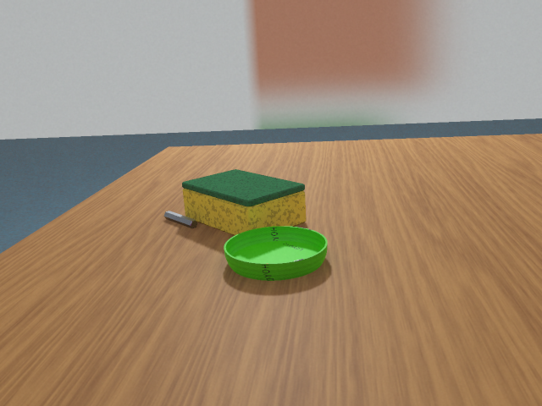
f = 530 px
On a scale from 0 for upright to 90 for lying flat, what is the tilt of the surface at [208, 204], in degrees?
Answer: 0
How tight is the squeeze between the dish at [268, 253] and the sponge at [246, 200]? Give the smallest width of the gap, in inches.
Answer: 0.3
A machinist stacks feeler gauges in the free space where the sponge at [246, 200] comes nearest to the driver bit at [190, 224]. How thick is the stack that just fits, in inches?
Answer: 0.2
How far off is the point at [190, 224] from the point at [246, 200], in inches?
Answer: 3.1
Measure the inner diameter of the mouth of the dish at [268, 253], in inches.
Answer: 3.1
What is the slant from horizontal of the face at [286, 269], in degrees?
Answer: 81
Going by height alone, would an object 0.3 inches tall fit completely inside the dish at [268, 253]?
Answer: Yes.
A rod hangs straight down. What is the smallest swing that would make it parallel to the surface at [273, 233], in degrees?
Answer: 10
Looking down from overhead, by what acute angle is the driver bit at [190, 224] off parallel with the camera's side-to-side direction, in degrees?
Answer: 47
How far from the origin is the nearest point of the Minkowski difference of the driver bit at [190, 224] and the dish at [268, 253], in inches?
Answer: 3.1
